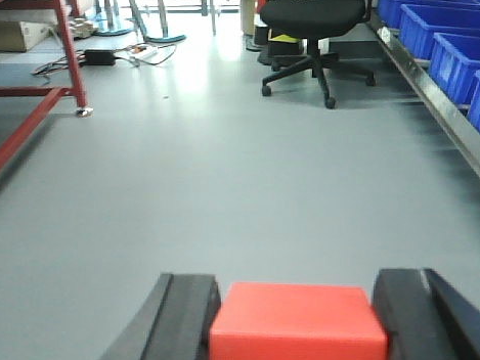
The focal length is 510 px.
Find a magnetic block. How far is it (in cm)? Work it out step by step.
Location: (298, 350)
Edges: (210, 356), (385, 356)
Apparent size = 385 - 210 = 175 px
Real size ~ 3.1 cm
Depth = focal length * real size / apparent size = 510 * 3.1 / 175 = 9.0 cm
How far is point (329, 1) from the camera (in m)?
2.540
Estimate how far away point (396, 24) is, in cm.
248.2
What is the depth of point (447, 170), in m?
2.060
